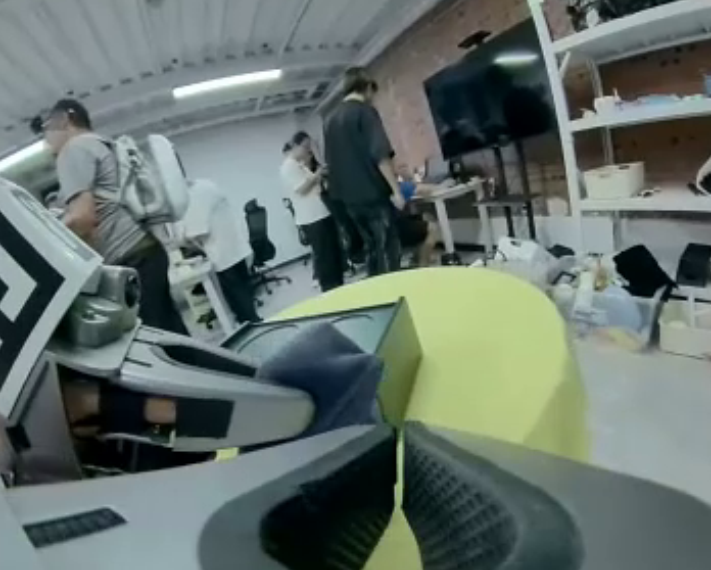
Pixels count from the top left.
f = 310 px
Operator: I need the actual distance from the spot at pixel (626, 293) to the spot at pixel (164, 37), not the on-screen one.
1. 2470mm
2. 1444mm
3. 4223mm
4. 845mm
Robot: 3
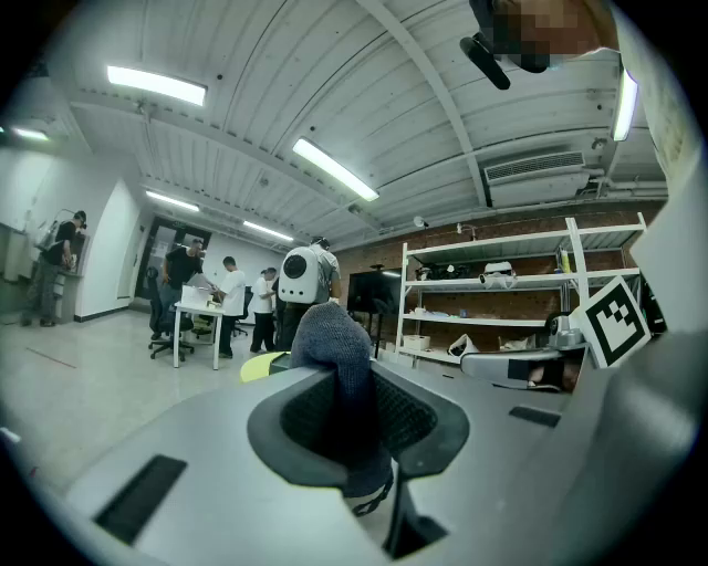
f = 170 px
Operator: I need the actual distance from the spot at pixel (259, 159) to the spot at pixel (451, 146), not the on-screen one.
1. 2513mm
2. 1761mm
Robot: 1
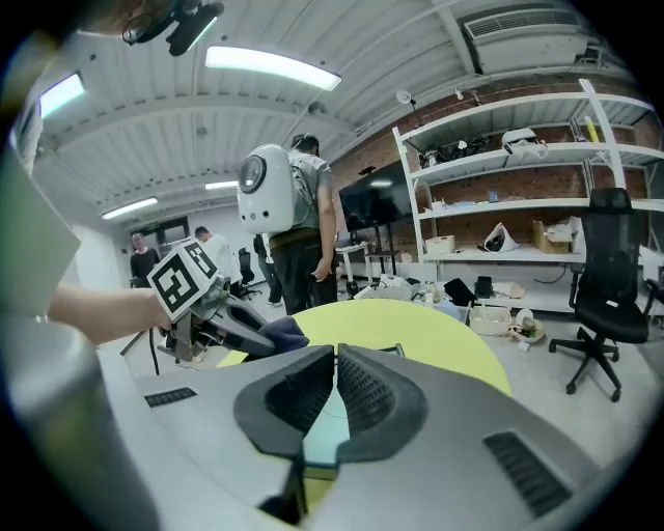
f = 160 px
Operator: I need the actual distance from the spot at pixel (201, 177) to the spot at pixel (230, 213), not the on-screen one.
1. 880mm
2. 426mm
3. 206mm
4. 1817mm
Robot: 4
